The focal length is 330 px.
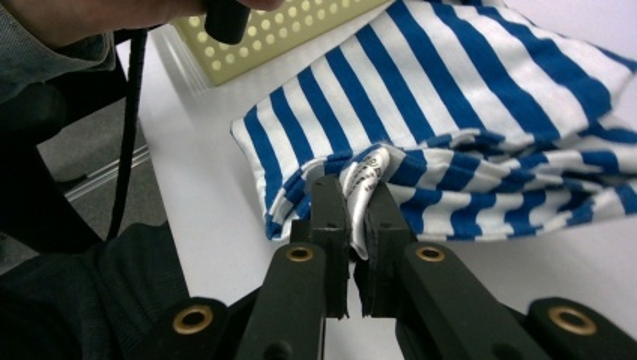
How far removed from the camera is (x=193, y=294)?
0.670 feet

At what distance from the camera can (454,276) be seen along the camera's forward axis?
0.061 meters

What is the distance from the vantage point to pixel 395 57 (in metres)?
0.146

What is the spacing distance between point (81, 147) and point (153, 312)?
59.27 inches

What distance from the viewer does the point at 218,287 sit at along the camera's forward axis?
0.203m

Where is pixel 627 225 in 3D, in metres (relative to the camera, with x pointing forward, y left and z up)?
(0.176, -0.169, -0.024)

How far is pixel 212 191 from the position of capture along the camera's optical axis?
252 mm

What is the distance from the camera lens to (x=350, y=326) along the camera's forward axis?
17.5 centimetres

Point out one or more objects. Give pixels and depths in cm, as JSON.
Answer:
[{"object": "striped cloth", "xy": [452, 98], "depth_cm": 13.1}]

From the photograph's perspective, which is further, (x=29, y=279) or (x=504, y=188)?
(x=29, y=279)

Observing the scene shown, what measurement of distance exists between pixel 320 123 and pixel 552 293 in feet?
0.478

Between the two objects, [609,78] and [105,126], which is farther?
[105,126]

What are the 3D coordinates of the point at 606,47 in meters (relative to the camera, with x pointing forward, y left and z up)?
(0.258, -0.230, 0.107)

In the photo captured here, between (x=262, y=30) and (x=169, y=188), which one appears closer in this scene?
(x=169, y=188)

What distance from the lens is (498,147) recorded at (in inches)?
4.37

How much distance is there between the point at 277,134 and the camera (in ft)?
0.549

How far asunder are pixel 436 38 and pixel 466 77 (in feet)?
0.072
